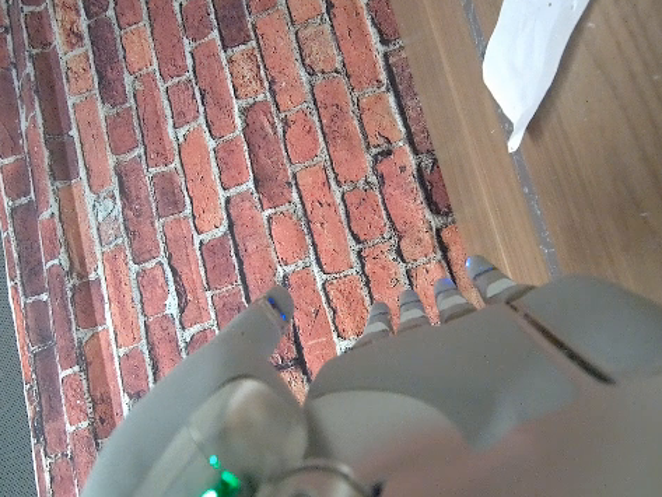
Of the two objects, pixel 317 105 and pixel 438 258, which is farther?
pixel 317 105

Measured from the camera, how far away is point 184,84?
24.83 inches

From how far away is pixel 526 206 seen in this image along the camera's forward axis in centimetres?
24.4

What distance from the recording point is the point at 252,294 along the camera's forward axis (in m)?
0.559

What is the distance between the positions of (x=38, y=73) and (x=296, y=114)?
0.587 metres

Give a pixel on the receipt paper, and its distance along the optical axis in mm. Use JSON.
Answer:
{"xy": [533, 59], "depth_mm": 181}

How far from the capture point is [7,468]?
2.926ft

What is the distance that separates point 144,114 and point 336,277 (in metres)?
0.488

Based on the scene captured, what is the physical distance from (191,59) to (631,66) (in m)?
0.698

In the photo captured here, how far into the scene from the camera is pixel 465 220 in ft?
1.455

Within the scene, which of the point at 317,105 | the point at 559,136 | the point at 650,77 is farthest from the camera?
the point at 317,105

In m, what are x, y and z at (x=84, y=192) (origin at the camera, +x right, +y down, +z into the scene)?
(-0.493, -0.103, 0.660)

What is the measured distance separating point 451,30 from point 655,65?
23.3cm

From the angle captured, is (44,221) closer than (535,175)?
No

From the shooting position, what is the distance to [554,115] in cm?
18.0

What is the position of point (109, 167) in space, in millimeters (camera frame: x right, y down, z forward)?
(-438, -148, 652)

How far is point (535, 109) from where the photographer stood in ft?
0.597

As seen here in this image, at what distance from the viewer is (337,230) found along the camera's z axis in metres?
0.539
